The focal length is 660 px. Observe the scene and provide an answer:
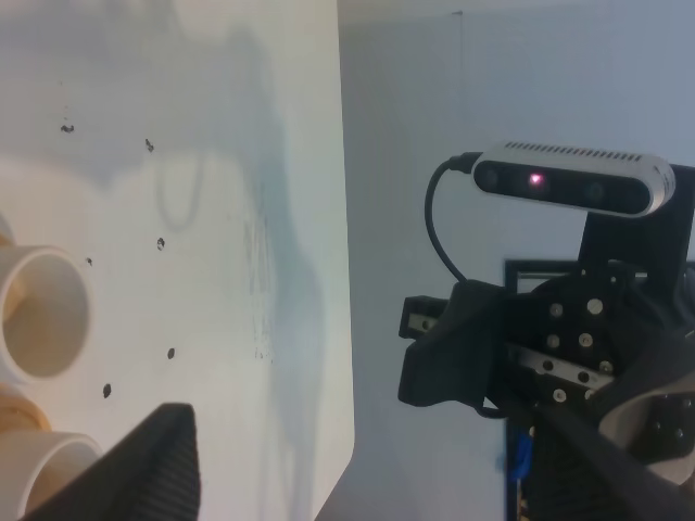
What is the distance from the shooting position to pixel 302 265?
59.2 cm

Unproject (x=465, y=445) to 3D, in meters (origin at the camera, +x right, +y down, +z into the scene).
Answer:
(0.154, 0.244, 0.851)

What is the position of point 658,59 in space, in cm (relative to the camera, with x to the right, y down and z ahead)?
(32.7, -20.5, 69.7)

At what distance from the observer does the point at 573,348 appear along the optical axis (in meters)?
0.256

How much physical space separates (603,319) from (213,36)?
291 mm

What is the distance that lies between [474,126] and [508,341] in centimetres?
52.9

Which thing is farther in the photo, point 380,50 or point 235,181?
point 380,50

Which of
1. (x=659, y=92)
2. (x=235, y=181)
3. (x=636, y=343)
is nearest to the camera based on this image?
(x=636, y=343)

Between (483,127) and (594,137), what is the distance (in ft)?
0.393

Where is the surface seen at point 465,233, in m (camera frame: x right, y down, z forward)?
(0.142, -0.026, 0.786)

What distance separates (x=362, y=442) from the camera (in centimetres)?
89.2

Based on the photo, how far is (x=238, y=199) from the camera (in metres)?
0.451

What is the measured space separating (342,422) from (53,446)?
0.514m

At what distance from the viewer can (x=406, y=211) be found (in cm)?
80.8

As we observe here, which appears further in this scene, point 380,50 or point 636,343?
point 380,50

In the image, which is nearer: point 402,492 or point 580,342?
point 580,342

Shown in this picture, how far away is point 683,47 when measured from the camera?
68.9 cm

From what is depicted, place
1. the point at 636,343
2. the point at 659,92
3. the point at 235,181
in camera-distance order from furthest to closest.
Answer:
the point at 659,92, the point at 235,181, the point at 636,343

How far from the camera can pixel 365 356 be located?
865 millimetres

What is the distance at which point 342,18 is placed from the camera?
779 millimetres

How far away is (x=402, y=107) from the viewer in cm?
78.2

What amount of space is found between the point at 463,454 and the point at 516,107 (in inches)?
17.22

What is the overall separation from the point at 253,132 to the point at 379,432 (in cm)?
53.0
